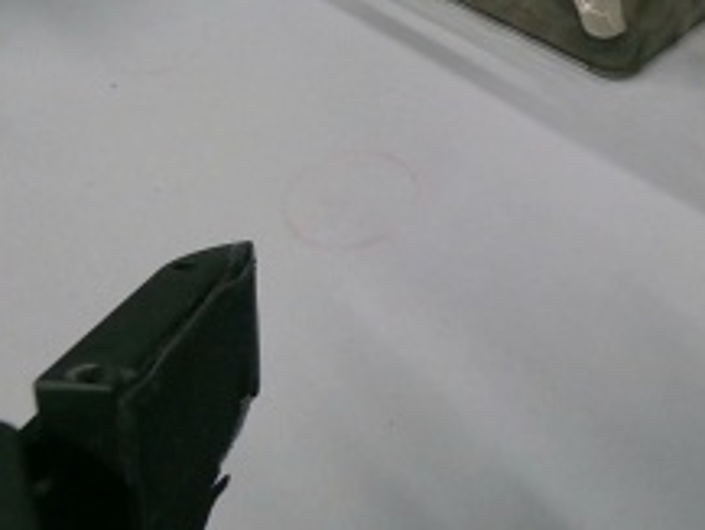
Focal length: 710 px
which nearer the spot at pixel (631,489) or the spot at pixel (638,17): The spot at pixel (631,489)
the spot at pixel (284,141) distance from lens: 229 millimeters
camera range to the spot at pixel (625,24): 207 millimeters
viewer distance to the spot at pixel (105,167): 234 millimeters
